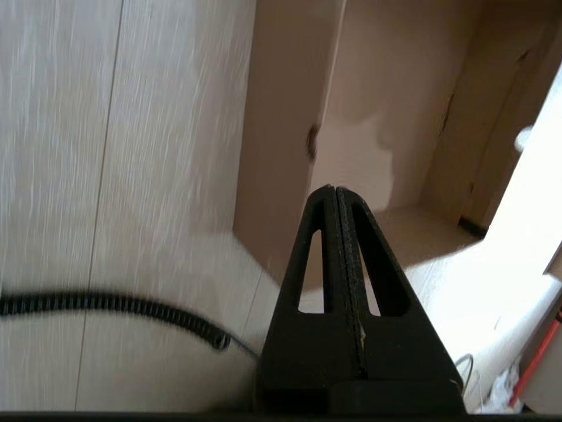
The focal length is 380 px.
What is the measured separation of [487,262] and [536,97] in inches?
20.22

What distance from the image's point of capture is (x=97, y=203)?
0.343 metres

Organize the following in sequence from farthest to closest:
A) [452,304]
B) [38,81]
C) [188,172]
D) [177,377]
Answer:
1. [452,304]
2. [177,377]
3. [188,172]
4. [38,81]

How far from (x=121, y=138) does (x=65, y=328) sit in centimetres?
20.0

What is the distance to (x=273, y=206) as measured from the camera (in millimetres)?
345

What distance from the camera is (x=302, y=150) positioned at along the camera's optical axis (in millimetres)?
299

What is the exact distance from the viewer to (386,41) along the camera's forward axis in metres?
0.411

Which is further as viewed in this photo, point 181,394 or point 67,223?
point 181,394

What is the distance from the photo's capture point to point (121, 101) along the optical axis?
31.5 centimetres

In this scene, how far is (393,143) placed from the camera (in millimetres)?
487

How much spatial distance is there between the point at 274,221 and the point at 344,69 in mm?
182

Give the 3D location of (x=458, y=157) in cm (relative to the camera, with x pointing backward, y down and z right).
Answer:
(-49.6, -7.1, 23.7)

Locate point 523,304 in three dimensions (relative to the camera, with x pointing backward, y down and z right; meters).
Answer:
(-1.102, 0.282, 0.732)

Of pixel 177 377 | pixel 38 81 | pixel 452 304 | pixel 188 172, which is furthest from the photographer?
pixel 452 304

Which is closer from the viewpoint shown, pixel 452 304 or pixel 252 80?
pixel 252 80

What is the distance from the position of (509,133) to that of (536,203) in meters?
0.489

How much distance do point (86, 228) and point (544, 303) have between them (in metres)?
1.407

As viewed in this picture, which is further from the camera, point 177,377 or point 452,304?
point 452,304

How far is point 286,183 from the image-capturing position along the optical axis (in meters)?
0.322

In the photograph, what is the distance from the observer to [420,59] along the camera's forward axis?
0.446 metres

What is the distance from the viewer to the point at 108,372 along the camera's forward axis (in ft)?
1.422

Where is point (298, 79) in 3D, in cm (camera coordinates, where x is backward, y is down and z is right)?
(-29.1, -10.0, 1.4)

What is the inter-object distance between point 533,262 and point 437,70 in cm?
76.6
